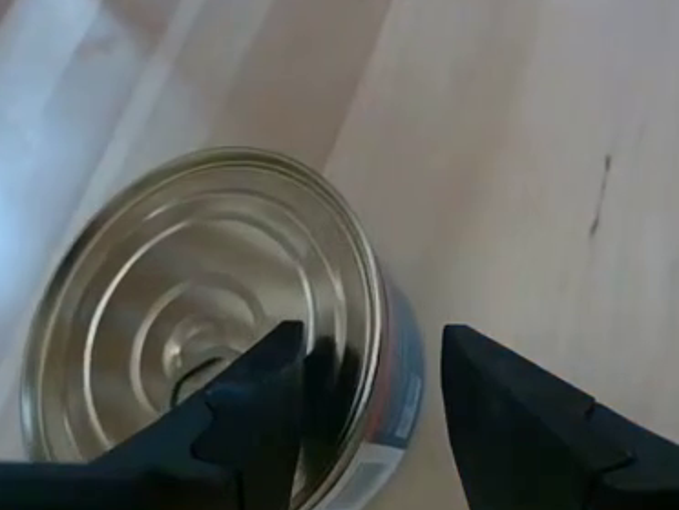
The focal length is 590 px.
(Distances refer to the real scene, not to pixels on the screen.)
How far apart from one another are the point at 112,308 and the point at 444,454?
3.10 inches

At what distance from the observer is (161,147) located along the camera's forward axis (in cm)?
20.1

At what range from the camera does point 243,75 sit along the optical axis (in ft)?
0.653

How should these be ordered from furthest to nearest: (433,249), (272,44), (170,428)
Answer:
1. (272,44)
2. (433,249)
3. (170,428)

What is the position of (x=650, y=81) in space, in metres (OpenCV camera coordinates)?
(0.075, -0.042, 0.146)

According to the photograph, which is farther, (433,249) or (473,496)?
(433,249)

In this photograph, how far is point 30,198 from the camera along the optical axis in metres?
0.217

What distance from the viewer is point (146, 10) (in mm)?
234

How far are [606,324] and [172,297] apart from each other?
0.093 meters

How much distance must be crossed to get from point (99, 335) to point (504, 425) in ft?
0.276

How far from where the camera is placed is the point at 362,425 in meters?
0.099

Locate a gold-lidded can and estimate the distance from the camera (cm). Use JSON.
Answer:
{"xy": [210, 326], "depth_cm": 12.0}

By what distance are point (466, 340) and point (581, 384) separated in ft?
0.138

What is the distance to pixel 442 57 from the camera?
17.2cm

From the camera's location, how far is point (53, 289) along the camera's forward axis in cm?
12.6

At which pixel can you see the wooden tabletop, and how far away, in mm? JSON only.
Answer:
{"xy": [672, 138], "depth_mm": 139}

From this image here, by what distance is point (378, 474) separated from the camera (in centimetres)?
12.4

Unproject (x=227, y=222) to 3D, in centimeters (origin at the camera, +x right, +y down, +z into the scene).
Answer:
(-2.3, -0.7, 12.1)

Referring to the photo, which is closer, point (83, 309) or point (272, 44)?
point (83, 309)
